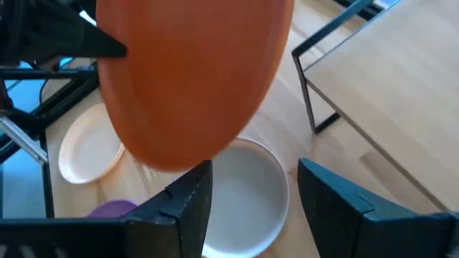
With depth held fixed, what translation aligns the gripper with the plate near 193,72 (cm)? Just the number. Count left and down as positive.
[4.1, -3.5]
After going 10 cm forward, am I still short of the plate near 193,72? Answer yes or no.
no
